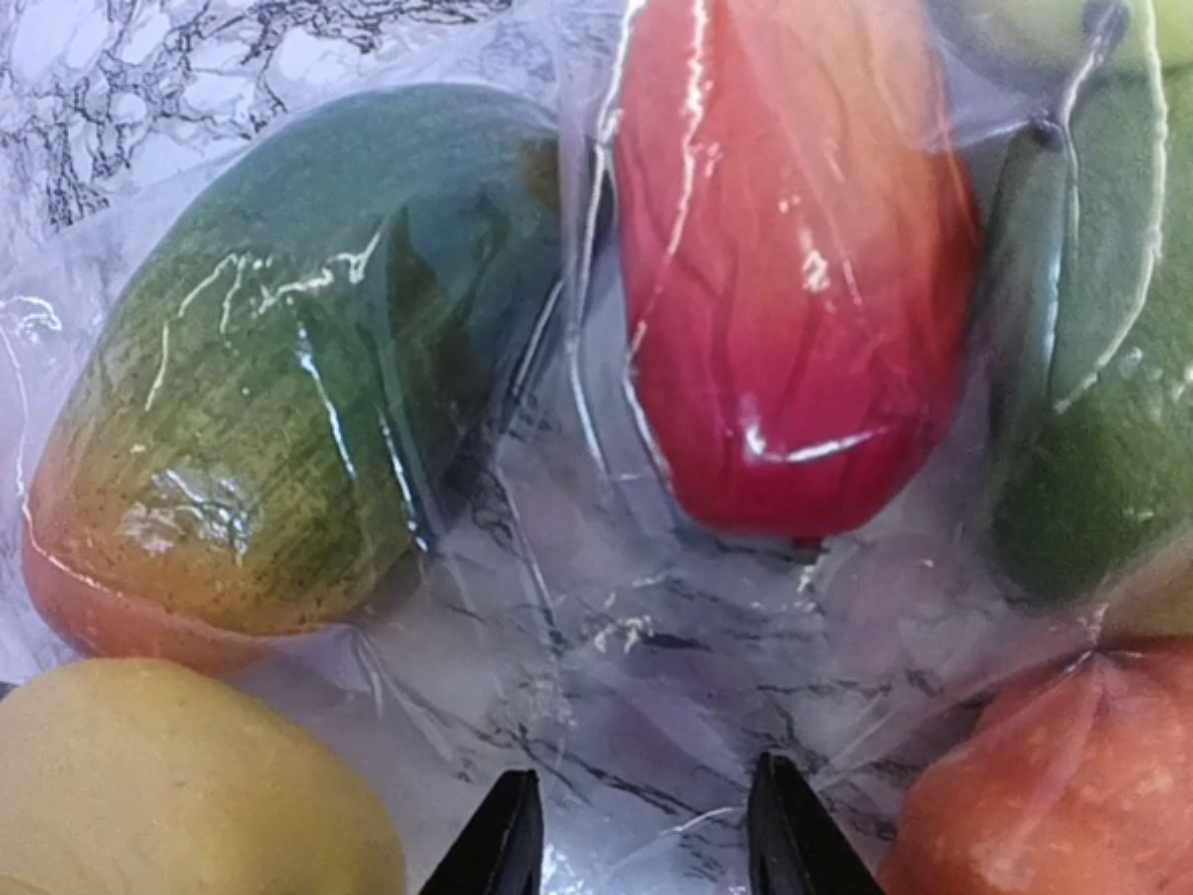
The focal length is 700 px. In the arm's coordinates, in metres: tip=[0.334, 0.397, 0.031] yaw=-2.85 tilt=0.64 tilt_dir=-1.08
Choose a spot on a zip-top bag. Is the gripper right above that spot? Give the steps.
Zip-top bag: at (603, 633)
Going straight down, the gripper lands at: (659, 758)
Offset right in the picture ≈ -0.010 m
Offset up in the picture ≈ 0.023 m
Picture right, in the arm's axes = (cos(yaw), sin(yaw)) = (cos(-2.85), sin(-2.85)) = (-0.958, -0.287)
Picture up, in the arm's axes = (-sin(yaw), cos(yaw)) = (0.287, -0.958)
Move = offset right · picture right + offset up · picture up = -0.010 · (-0.958, -0.287) + 0.023 · (0.287, -0.958) = (0.016, -0.019) m
New position = tip + move = (0.334, 0.397) + (0.016, -0.019) = (0.350, 0.378) m
Distance to move = √(0.016² + (-0.019)²) = 0.025 m
Lined up (within 0.02 m)? 0.025 ≥ 0.02, so no
